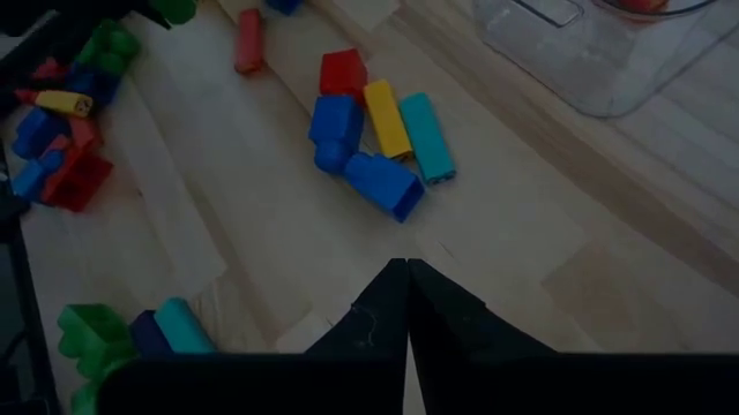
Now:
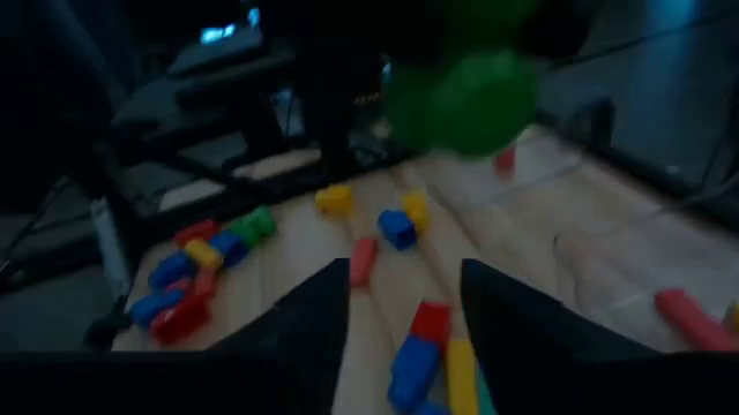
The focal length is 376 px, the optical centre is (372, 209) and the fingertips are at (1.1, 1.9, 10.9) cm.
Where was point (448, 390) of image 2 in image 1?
[375, 134]
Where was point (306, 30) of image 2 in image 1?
out of view
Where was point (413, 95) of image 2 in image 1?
out of view
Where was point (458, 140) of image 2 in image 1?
out of view
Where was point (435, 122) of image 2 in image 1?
out of view
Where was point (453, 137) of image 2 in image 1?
out of view
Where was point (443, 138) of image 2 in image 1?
out of view
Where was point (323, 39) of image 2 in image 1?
out of view
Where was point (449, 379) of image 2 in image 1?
[375, 123]
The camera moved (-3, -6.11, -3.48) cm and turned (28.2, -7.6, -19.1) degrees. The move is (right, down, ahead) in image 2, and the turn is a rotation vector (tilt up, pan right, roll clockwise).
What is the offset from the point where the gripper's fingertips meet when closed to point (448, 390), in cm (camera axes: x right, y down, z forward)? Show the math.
In image 1: (375, 134)
Lens distortion: small
Corrected for the turn = (375, 134) rotated by (-28.2, 7.6, 19.1) degrees = (419, 335)
Parallax in y = 335 - 390 = -55 px
Pixels from centre = 335 - 209 = 126 px
Depth = (focal length * move down - pixels from centre * move ahead) / parallax = (376 * (-6.11) - 126 * (-3.48)) / (-55) = (-2297.36 - (-438.48)) / (-55) = -1858.88 / (-55) = 33.8 cm
Right of the camera = (x - centre x) * depth / focal length = (448 - 372) * 33.8 / 376 = 6.8 cm
Down from the camera = (y - centre y) * depth / focal length = (390 - 209) * 33.8 / 376 = 16.3 cm
From the fingertips = (right, down, depth) - fingertips = (6.8, 16.3, 33.8) - (1.1, 1.9, 10.9) = (5.7, 14.4, 22.9) cm
Between the fingers? no
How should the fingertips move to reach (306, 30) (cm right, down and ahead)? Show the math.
In image 1: out of view, so can't triangulate
Depth by eye ~ 11.5 cm
Right of the camera = (x - centre x) * depth / focal length = (306 - 372) * 11.5 / 376 = -2.0 cm
Down from the camera = (y - centre y) * depth / focal length = (30 - 209) * 11.5 / 376 = -5.5 cm
From the fingertips = (right, down, depth) - fingertips = (-2.0, -5.5, 11.5) - (1.1, 1.9, 10.9) = (-3.1, -7.4, 0.6) cm
Between the fingers? no
